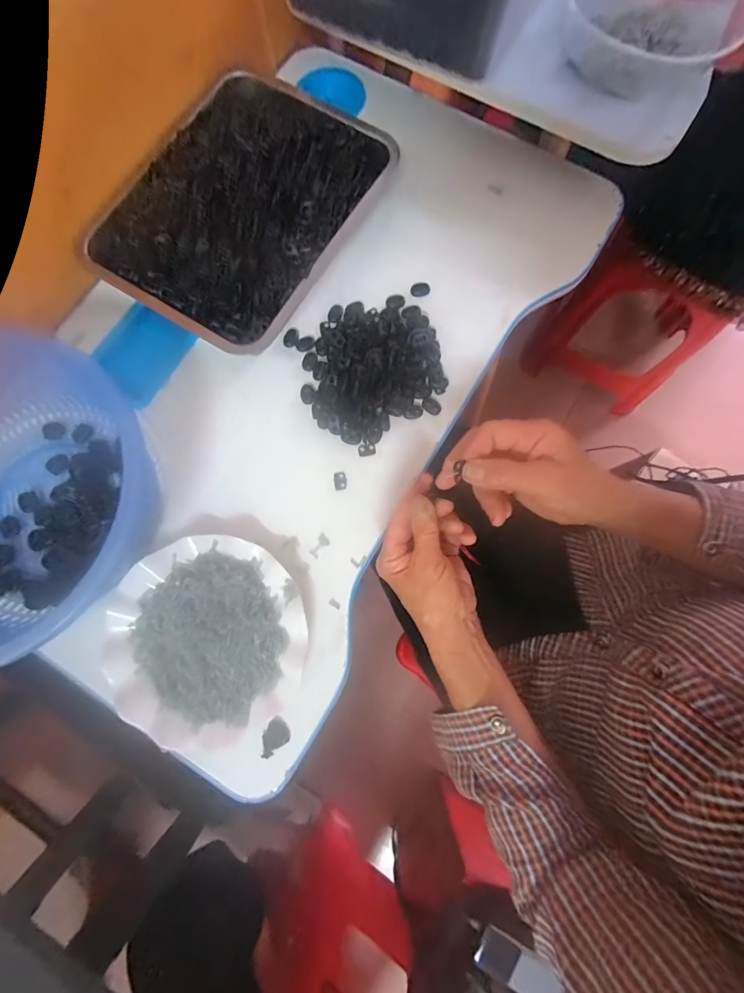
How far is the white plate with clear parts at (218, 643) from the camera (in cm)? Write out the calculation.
Endpoints: (211, 534), (211, 753)
Physical span ≈ 20.5 cm
Span in the image = 753 − 534 = 219 px
Focal length ≈ 390 px
Distance from the camera = focal length × physical span / span in the image = 390 × 20.5 / 219 = 36.5 cm
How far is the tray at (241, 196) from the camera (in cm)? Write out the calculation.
Endpoints: (318, 102), (160, 314)
Physical span ≈ 28.2 cm
Span in the image = √((318 − 160)² + (314 − 102)²) = 264 px
Distance from the camera = focal length × physical span / span in the image = 390 × 28.2 / 264 = 41.7 cm
